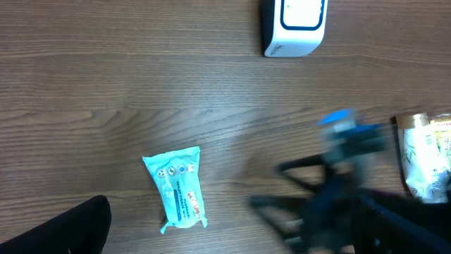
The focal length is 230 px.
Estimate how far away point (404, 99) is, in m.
0.474
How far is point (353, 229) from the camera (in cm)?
8.4
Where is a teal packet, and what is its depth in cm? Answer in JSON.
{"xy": [173, 166], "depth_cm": 35.1}
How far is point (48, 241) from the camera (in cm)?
6.5
